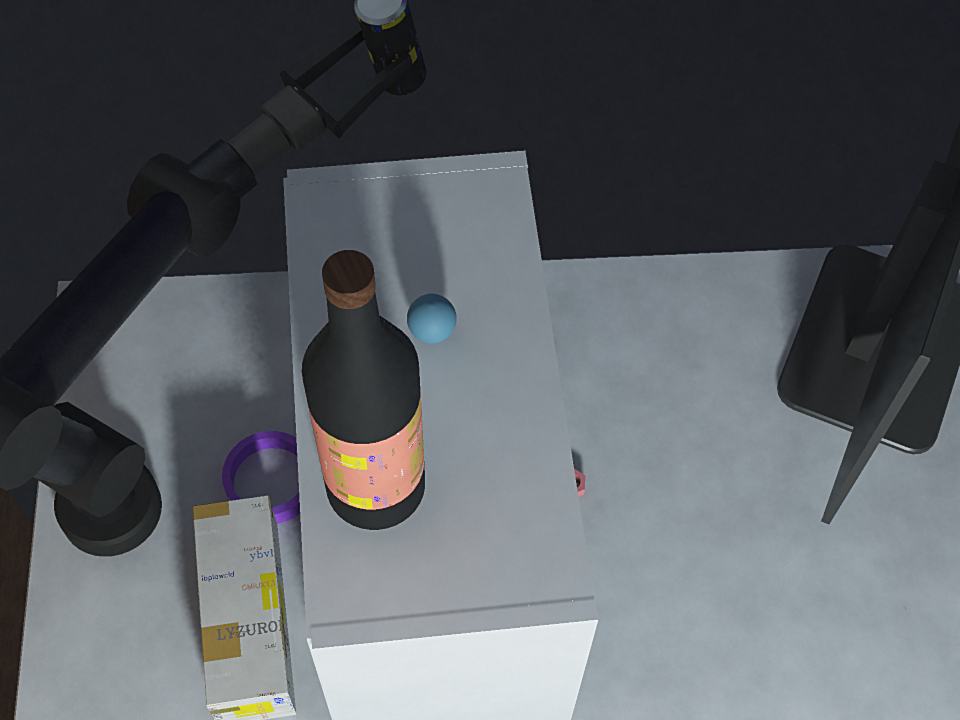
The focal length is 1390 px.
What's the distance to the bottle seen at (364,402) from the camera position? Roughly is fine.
0.9 meters
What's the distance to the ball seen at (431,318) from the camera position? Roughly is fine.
1.1 meters
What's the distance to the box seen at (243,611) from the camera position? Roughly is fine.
1.3 meters
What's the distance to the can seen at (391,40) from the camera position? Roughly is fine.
1.4 meters
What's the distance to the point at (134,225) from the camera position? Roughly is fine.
1.3 meters
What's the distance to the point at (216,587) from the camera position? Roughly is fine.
1.3 meters
